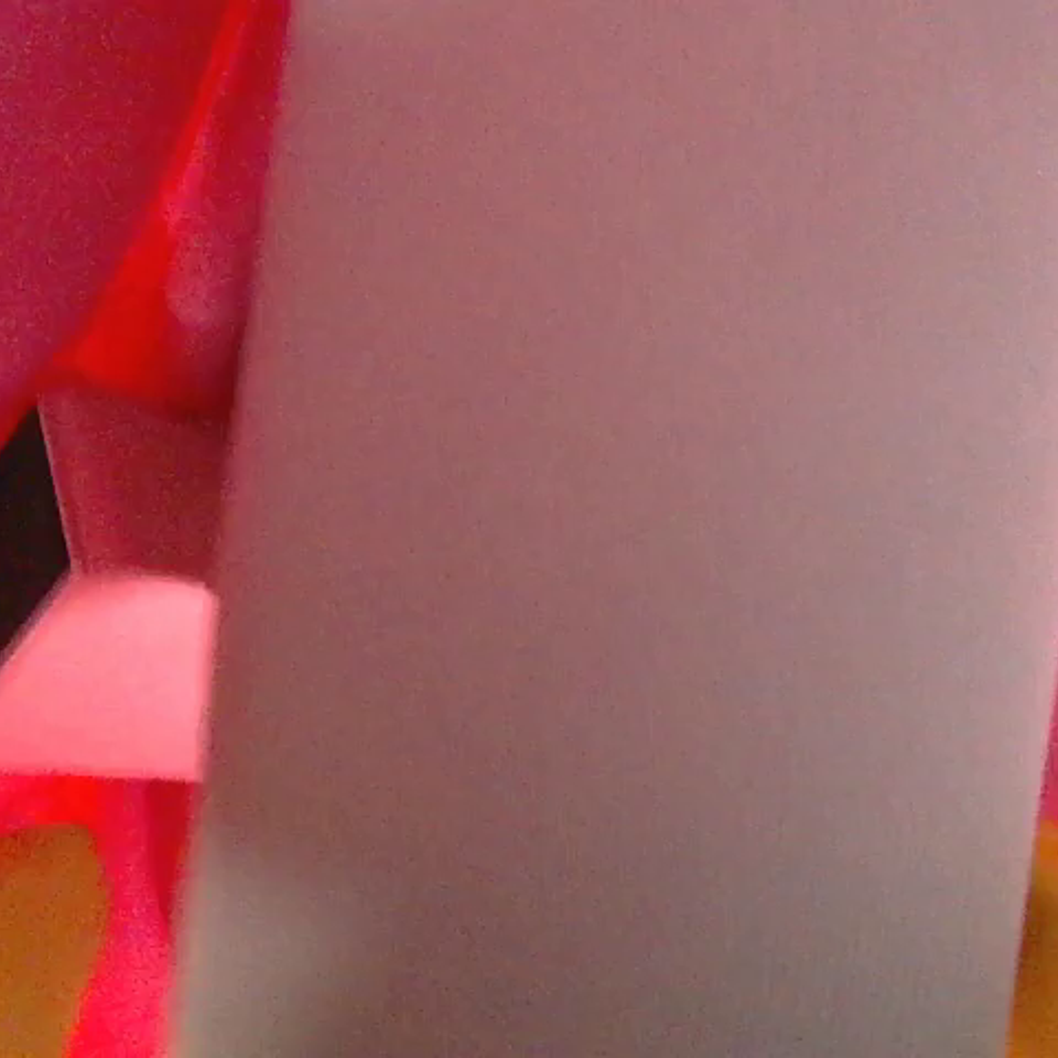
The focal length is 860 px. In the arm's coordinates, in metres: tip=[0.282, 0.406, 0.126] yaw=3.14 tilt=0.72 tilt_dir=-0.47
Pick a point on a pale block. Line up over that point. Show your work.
Pale block: pixel (671, 552)
Where the gripper would land: (506, 855)
Offset right in the picture ≈ 0.022 m
Offset up in the picture ≈ 0.036 m
Picture right, in the arm's axes = (cos(yaw), sin(yaw)) = (cos(3.14), sin(3.14)) = (-1.000, 0.002)
Picture up, in the arm's axes = (-sin(yaw), cos(yaw)) = (-0.002, -1.000)
Move = offset right · picture right + offset up · picture up = 0.022 · (-1.000, 0.002) + 0.036 · (-0.002, -1.000) = (-0.022, -0.036) m
Target = tip + move = (0.282, 0.406) + (-0.022, -0.036) = (0.260, 0.370) m
Distance to move = √((-0.022)² + (-0.036)²) = 0.042 m
Already lined up (within 0.02 m)? 0.042 ≥ 0.02, so no
